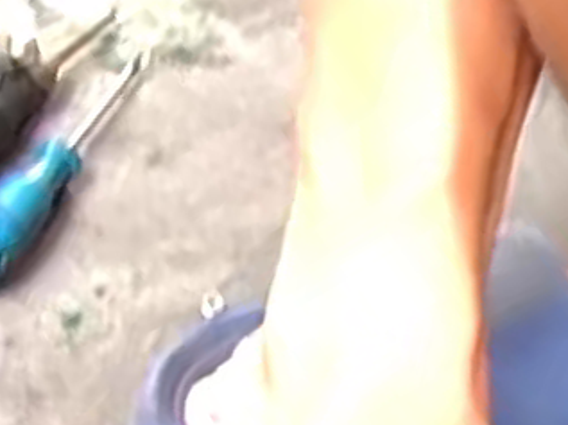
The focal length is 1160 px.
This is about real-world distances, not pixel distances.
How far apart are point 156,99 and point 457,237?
35.8 cm

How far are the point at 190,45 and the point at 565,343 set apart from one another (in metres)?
0.329

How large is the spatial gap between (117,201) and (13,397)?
0.135 m

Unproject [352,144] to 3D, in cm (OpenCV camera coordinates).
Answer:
(1.7, -1.7, 29.7)

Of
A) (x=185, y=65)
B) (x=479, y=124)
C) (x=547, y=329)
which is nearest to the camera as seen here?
(x=479, y=124)

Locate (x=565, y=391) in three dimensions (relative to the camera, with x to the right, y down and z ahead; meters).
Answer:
(0.095, 0.061, 0.413)

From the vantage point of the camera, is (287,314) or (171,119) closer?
(287,314)

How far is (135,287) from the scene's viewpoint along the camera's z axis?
50.8 cm

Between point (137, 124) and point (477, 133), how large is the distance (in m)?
0.334

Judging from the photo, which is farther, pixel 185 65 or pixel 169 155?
pixel 185 65

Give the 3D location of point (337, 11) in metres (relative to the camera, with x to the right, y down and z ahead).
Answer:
(0.014, -0.052, 0.310)

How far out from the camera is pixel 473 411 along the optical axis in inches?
11.15

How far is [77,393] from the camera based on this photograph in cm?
44.9

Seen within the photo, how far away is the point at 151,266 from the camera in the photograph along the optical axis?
0.519m

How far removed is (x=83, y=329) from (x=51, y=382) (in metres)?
0.037

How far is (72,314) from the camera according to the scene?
19.13 inches

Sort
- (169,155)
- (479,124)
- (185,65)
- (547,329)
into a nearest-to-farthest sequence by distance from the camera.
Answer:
(479,124), (547,329), (169,155), (185,65)

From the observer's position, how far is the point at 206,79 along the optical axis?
64.6 centimetres

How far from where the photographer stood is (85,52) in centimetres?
63.4

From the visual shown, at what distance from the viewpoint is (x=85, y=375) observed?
0.457m

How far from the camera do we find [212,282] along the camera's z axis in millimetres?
518

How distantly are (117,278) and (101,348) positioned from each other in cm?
4.6
